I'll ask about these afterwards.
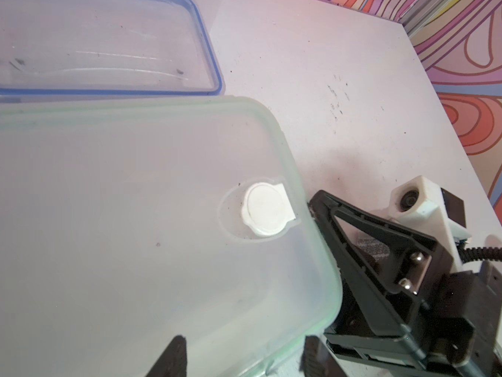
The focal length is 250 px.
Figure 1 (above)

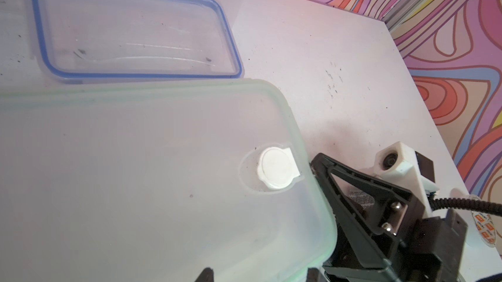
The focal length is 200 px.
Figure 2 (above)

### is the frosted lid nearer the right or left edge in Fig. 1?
Left

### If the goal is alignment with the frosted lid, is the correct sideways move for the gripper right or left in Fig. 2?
Left

